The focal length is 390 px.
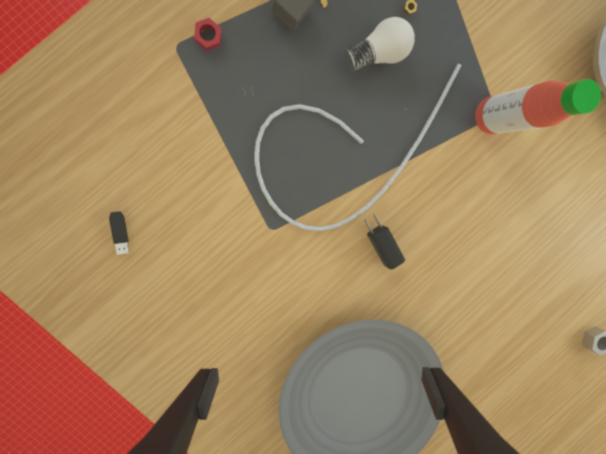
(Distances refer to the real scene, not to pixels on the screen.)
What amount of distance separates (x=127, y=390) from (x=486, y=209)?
49.0 cm

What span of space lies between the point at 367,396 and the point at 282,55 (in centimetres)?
42.9

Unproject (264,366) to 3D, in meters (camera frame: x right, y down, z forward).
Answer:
(-0.047, 0.171, 0.484)

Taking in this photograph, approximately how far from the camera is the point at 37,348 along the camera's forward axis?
1.093m

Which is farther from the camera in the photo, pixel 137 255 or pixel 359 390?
pixel 359 390

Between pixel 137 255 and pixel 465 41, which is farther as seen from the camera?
pixel 465 41

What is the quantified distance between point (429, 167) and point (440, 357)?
0.253 m

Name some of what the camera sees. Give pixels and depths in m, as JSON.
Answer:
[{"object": "nut", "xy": [204, 26], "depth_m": 0.407}, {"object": "plug", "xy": [385, 245], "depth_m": 0.459}, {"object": "bulb", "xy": [382, 44], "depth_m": 0.413}, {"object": "USB stick", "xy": [119, 232], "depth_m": 0.425}, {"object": "bottle", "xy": [537, 106], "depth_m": 0.389}, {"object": "plate", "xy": [360, 392], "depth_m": 0.508}]

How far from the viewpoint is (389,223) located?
48.5 cm

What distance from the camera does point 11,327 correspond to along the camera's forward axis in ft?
3.521

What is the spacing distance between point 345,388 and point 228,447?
0.162 m

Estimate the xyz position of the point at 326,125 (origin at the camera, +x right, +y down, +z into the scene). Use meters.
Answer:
(0.027, -0.117, 0.454)

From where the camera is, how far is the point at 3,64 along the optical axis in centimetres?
98.0

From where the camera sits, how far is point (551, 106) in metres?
0.378

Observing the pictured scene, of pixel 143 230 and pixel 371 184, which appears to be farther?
pixel 371 184

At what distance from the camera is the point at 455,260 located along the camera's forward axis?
50.8cm

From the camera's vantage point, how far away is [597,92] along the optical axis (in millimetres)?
359

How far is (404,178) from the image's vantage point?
0.480 m
